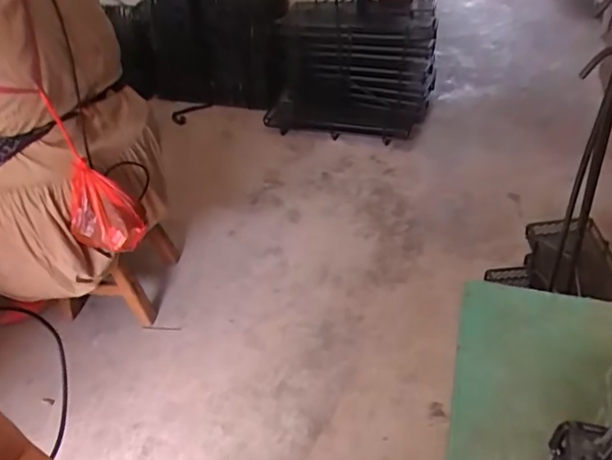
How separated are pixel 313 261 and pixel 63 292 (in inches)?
29.34

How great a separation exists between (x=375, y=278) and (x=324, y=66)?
1094 mm

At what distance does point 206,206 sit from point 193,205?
4.7cm

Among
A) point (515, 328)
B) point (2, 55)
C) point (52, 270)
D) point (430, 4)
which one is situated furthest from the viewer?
point (430, 4)

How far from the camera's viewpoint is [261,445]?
112.6 centimetres

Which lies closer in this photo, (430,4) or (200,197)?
(200,197)

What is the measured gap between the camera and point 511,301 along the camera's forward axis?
0.58 metres

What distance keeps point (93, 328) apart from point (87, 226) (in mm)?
431

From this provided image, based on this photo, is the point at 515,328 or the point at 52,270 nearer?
the point at 515,328

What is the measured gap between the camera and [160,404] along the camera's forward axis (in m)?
1.25

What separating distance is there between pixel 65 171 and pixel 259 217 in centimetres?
75.8

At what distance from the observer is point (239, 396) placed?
121.4 cm

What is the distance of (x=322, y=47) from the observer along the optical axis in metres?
2.09

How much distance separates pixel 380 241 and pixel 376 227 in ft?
0.14

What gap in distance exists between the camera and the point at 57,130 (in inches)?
42.75

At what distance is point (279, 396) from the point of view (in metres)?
1.24

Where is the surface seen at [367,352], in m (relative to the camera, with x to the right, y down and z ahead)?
(0.159, 0.314, 1.304)

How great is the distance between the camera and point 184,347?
4.605ft

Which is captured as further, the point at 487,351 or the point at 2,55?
the point at 2,55

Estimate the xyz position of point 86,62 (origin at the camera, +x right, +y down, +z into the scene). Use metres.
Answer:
(-0.516, -0.395, 1.198)

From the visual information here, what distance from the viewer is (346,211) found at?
1704mm

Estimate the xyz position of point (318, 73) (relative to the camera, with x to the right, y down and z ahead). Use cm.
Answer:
(5.5, -67.6, 220.2)

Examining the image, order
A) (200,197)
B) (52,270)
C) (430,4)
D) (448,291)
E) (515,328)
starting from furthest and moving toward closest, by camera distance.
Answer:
(430,4) → (200,197) → (448,291) → (52,270) → (515,328)
